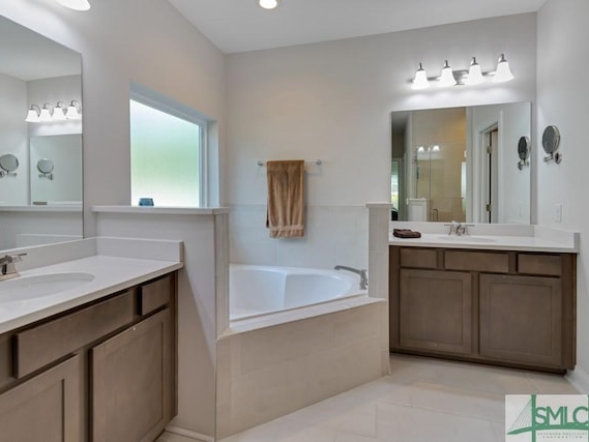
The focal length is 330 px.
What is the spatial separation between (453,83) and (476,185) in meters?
0.87

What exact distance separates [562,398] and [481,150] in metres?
1.84

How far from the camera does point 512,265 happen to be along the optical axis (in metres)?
2.23

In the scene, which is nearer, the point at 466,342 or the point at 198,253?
the point at 198,253

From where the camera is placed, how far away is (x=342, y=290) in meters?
2.66

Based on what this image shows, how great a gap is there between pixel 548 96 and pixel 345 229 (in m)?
1.80

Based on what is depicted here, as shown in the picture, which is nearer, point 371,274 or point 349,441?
point 349,441

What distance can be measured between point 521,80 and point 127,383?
3.35 metres

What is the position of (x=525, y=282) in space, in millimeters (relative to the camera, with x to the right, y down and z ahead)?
(1516, 402, 2212)

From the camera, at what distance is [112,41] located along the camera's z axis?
6.30ft

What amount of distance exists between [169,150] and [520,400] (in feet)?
10.1

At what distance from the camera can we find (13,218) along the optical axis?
1446 millimetres

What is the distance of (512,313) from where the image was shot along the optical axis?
88.2 inches

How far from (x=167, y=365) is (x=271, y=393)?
1.83 ft

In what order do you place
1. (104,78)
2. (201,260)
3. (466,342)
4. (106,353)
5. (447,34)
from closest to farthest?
(106,353), (201,260), (104,78), (466,342), (447,34)

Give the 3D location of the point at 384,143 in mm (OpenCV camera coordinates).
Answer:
(799, -692, 2966)

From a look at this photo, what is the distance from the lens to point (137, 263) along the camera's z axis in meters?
1.58

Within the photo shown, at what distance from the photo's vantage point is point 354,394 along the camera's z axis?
1.98 metres

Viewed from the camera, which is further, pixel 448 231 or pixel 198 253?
pixel 448 231

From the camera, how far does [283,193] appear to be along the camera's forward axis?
10.2 feet

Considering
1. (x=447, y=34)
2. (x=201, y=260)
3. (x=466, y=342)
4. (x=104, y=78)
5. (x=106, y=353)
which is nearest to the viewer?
(x=106, y=353)

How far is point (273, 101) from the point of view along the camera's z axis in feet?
10.5

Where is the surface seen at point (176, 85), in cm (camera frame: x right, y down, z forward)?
(-91, -105, 253)
